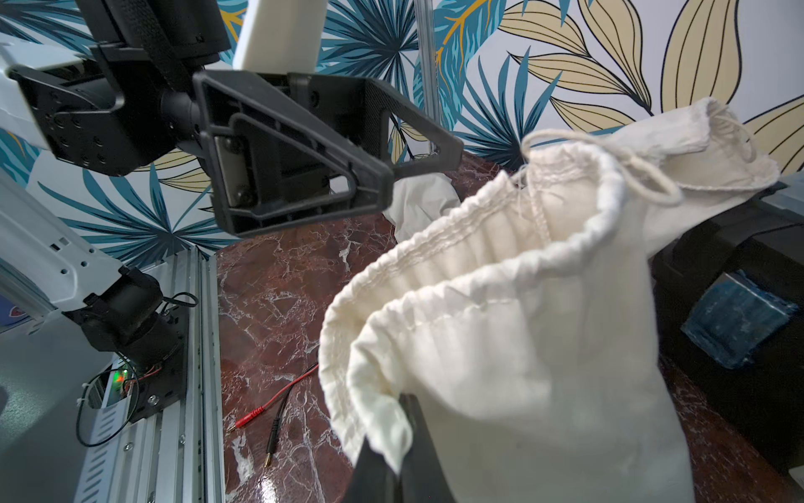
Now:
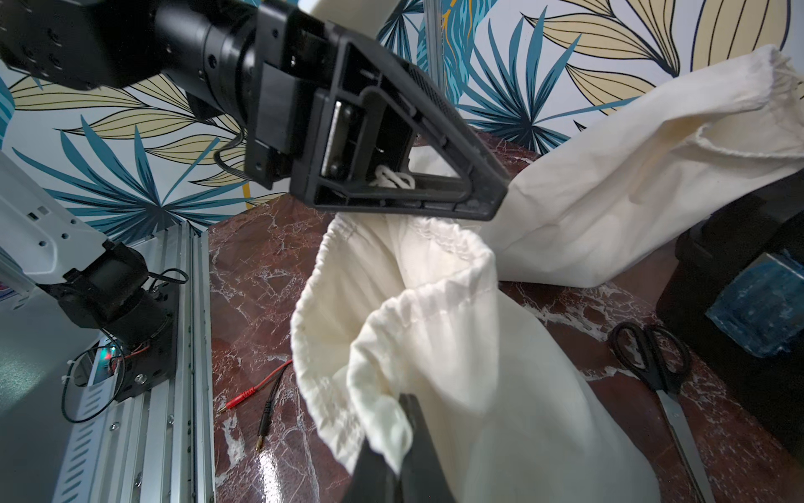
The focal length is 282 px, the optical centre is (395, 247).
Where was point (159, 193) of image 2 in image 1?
[171, 220]
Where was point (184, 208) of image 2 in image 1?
[193, 234]
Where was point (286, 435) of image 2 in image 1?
[293, 452]
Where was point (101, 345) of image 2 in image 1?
[113, 368]
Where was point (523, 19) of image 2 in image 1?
[509, 57]
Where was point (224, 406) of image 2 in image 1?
[234, 425]
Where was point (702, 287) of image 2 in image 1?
[676, 304]
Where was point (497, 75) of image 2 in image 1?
[488, 106]
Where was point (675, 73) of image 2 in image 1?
[647, 107]
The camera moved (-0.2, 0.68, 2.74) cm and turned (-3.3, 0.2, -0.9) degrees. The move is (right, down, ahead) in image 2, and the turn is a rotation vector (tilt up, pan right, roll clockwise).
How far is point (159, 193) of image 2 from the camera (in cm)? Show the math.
In image 1: (171, 220)
Lens distortion: small
With the camera's turn undone = (171, 220) rotated by (3.3, -0.2, 0.9) degrees = (168, 200)
Shift in x = 168 - 159 = 9 px, too small to triangulate
Depth ≈ 62.0 cm
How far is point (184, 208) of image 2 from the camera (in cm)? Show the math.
In image 1: (193, 234)
Lens distortion: small
With the camera's turn undone = (193, 234) rotated by (3.3, -0.2, 0.9) degrees = (191, 214)
Shift in x = 191 - 184 = 7 px, too small to triangulate
Depth ≈ 65.8 cm
